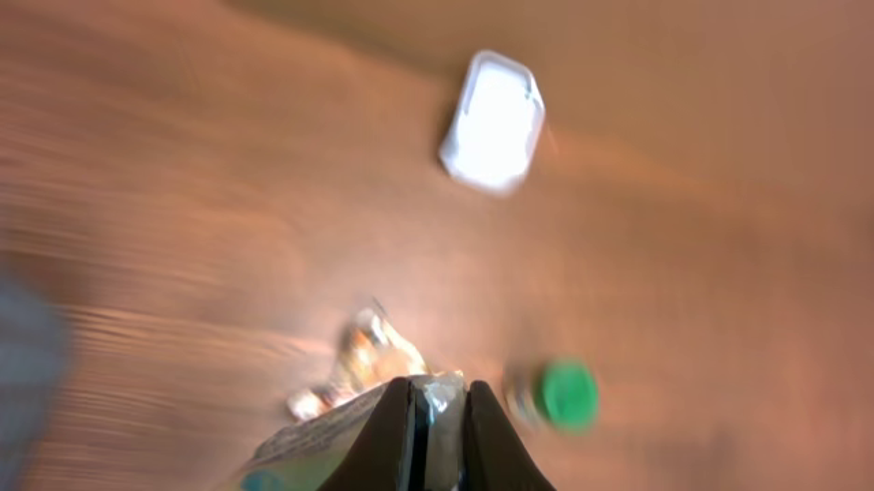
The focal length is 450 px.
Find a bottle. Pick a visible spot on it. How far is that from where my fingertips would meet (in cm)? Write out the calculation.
Where the fingertips would meet: pixel (434, 403), depth ≈ 9.5 cm
Bottle: pixel (551, 389), depth ≈ 44.8 cm
Ahead = object depth - fingertip depth = 44.8 - 9.5 = 35.3 cm
Right of the fingertips ≈ 11.4 cm
Down from the fingertips ≈ 11.1 cm
Straight-line distance = √(ahead² + right² + down²) = √(35.3² + 11.4² + 11.1²) = 38.7 cm
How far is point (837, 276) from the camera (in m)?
0.817
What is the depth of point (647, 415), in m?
0.579
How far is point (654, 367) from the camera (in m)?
0.606
